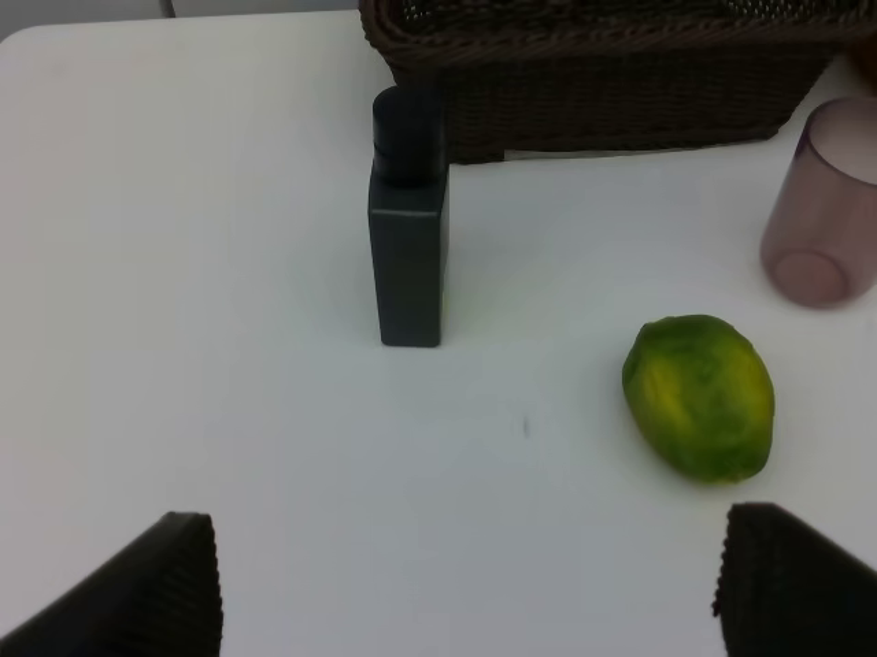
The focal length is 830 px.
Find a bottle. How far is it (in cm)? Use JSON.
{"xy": [407, 226], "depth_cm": 36.8}
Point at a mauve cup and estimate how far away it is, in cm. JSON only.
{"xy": [822, 205], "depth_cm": 41.7}
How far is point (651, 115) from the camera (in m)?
0.518
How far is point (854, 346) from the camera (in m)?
0.453
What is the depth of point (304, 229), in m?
0.517
